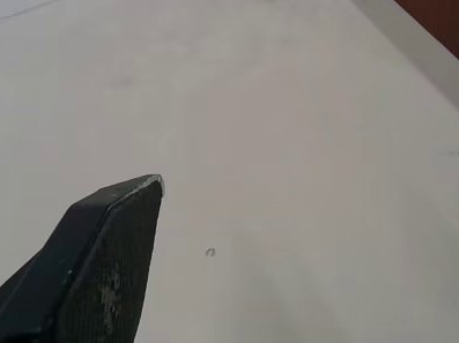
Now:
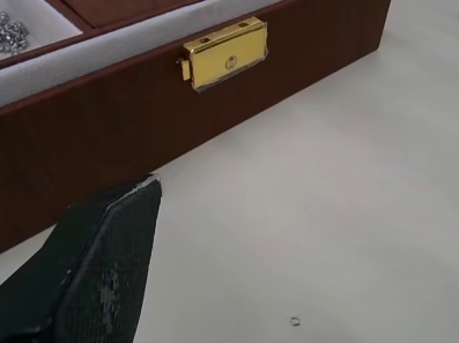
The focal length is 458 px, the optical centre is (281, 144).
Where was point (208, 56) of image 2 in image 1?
out of view
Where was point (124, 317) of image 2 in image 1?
on the gripper
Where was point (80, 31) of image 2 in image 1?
out of view
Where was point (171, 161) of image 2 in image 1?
out of view
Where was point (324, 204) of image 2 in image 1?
out of view
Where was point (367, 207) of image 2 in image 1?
out of view
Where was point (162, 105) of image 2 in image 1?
out of view
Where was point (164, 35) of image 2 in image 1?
out of view
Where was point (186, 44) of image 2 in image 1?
out of view
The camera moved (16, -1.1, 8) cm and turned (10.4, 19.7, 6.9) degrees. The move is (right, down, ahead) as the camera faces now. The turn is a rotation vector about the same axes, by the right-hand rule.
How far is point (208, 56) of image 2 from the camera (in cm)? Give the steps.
Same point in image 1: out of view, so can't triangulate
Estimated depth ≈ 15.6 cm
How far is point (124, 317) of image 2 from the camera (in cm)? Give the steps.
Same point in image 1: it moves with the camera, so can't triangulate
Estimated depth ≈ 7.6 cm
